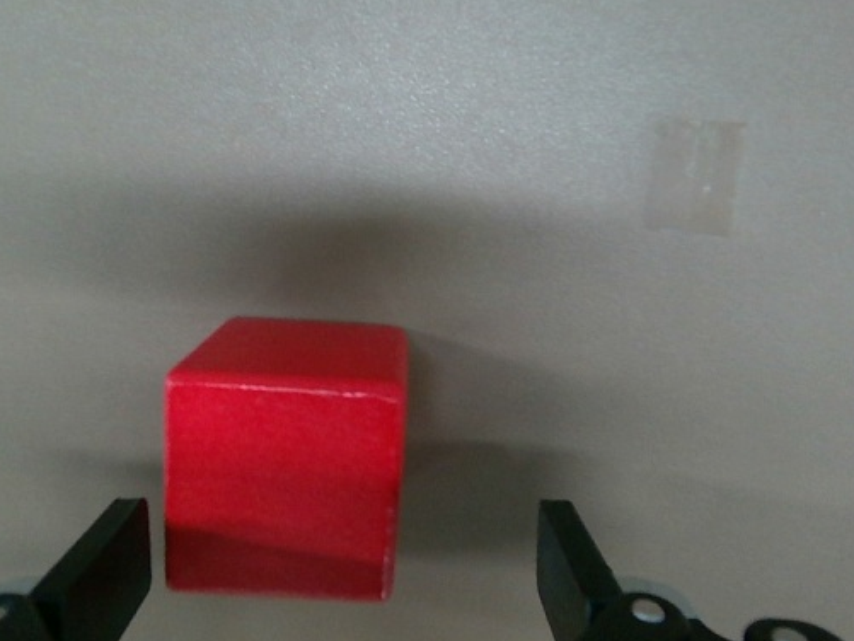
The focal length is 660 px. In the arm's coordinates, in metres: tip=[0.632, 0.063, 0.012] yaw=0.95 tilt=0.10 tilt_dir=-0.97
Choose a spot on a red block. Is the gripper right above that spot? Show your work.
Red block: pixel (285, 481)
Going straight down, the gripper lands at: (345, 516)
Gap right in the picture ≈ -0.010 m
Gap up in the picture ≈ 0.021 m
Picture right, in the arm's axes = (cos(yaw), sin(yaw)) = (cos(0.95), sin(0.95)) = (0.582, 0.813)
Picture up, in the arm's axes = (-sin(yaw), cos(yaw)) = (-0.813, 0.582)
Move = gap right * picture right + gap up * picture up = -0.010 * (0.582, 0.813) + 0.021 * (-0.813, 0.582) = (-0.023, 0.004) m
Target = tip + move = (0.632, 0.063) + (-0.023, 0.004) = (0.609, 0.067) m
Length of the move = sqrt((-0.023)^2 + 0.004^2) = 0.023 m
Lined up (within 0.02 m)? 0.023 >= 0.02, so no
